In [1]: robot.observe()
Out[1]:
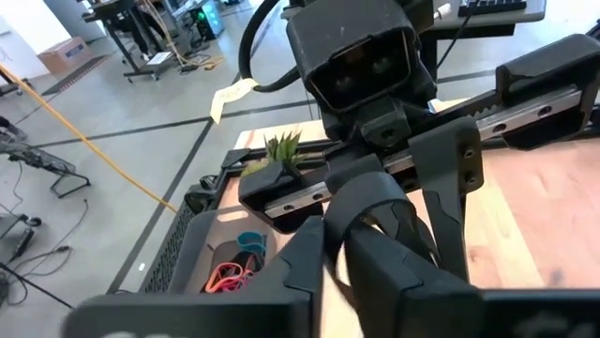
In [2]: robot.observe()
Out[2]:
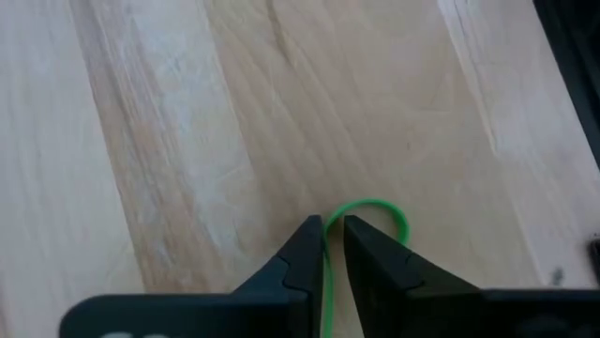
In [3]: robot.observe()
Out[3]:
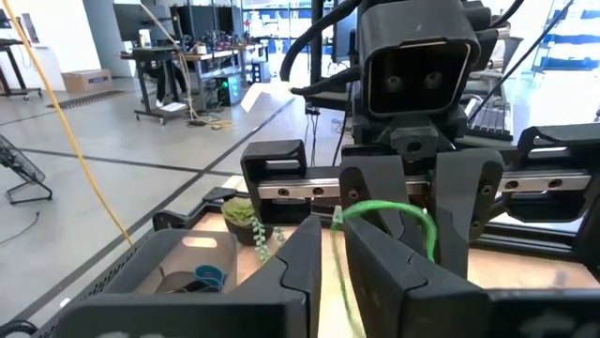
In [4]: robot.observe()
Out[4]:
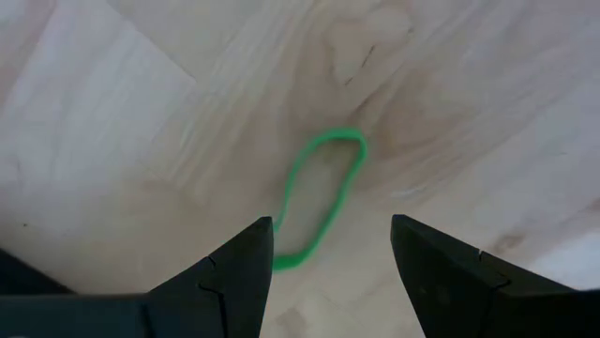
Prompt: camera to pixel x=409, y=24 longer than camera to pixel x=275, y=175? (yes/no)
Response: No.

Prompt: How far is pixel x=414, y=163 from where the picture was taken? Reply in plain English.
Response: About 0.12 m from the camera.

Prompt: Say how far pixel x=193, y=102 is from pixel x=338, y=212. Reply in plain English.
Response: Somewhere around 0.07 m.

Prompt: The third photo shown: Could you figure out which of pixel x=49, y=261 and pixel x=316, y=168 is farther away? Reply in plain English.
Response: Looks like pixel x=49, y=261.

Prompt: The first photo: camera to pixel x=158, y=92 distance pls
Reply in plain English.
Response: It's about 3.62 m away.

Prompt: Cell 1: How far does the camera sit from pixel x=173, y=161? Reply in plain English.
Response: The camera is 2.44 m from pixel x=173, y=161.

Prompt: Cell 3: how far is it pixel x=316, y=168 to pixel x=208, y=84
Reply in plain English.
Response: Around 4.94 m, point to point.

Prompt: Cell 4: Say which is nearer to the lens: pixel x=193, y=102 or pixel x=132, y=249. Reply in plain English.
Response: It looks like pixel x=193, y=102 is nearer.

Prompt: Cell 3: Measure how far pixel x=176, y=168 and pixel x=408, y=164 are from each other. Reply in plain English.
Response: I get 2.98 m.

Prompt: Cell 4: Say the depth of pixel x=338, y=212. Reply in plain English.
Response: I'd estimate 0.13 m.

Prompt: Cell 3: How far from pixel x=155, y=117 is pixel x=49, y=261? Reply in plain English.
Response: About 2.96 m.

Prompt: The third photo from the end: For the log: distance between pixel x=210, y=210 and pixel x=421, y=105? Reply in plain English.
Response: About 0.08 m.

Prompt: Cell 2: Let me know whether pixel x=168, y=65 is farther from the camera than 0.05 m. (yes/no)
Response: Yes.

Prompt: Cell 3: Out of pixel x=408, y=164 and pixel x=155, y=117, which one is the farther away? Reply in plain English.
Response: Pixel x=155, y=117, it's more distant.

